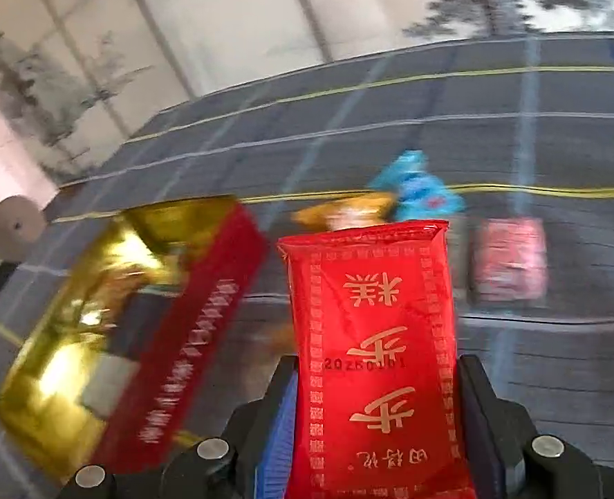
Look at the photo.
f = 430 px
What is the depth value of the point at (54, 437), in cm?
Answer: 29.0 centimeters
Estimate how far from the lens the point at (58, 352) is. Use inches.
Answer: 13.4 inches
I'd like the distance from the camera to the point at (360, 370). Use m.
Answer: 0.112 meters
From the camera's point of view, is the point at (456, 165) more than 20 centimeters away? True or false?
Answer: true
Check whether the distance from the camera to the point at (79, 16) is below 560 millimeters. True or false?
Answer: false
